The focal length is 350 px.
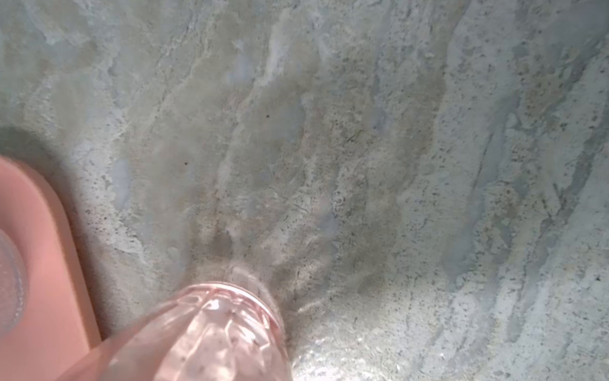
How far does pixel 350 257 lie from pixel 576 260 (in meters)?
0.081

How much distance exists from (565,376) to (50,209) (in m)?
0.211

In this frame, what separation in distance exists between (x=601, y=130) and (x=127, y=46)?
180 mm

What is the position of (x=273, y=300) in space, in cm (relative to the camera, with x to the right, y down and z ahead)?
(-1.3, 4.3, 14.2)

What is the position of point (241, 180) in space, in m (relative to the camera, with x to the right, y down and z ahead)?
(-0.026, -0.003, 0.143)

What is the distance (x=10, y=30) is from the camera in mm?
151

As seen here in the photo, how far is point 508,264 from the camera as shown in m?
0.133

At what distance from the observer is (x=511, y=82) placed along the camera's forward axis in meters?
0.132

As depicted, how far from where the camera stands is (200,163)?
14.4 cm

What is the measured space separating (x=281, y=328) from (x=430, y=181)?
80mm

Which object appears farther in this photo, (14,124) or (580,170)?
(14,124)

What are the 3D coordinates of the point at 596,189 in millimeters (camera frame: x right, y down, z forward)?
(103, 0, 130)

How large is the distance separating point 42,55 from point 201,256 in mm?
105

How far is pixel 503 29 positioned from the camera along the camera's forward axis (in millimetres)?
132

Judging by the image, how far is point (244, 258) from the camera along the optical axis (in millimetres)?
143

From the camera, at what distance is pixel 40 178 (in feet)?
0.469

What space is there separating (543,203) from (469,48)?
5.8 cm

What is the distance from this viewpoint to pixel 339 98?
5.44 inches

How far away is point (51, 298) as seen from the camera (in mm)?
149
